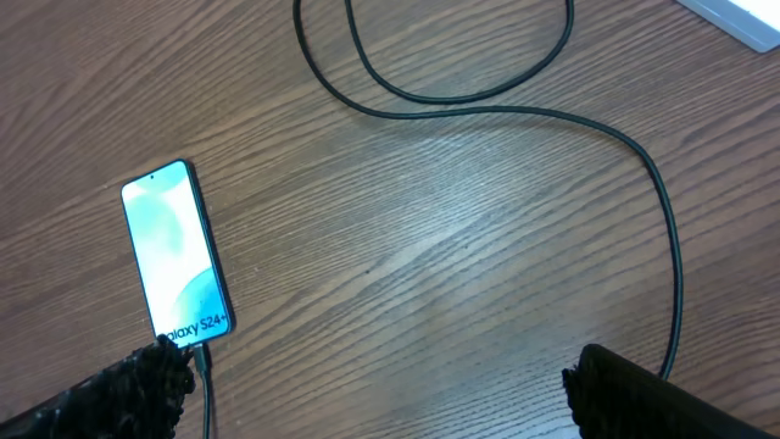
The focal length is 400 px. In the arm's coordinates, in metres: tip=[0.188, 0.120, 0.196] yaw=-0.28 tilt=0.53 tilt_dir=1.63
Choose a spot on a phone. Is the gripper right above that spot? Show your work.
Phone: pixel (183, 281)
Spot straight below the gripper: (440, 284)
Gap right in the picture ≈ -0.218 m
Gap up in the picture ≈ -0.002 m
Picture right, in the arm's axes = (cos(yaw), sin(yaw)) = (cos(-0.28), sin(-0.28)) = (0.961, -0.276)
Picture up, in the arm's axes = (-sin(yaw), cos(yaw)) = (0.276, 0.961)
Move = gap right · picture right + gap up · picture up = -0.218 · (0.961, -0.276) + (-0.002) · (0.276, 0.961) = (-0.210, 0.058) m
Target = tip + move = (0.188, 0.120) + (-0.210, 0.058) = (-0.022, 0.178) m
Length of the move = √((-0.210)² + 0.058²) = 0.218 m
Lined up (within 0.02 m)? 0.218 ≥ 0.02, so no
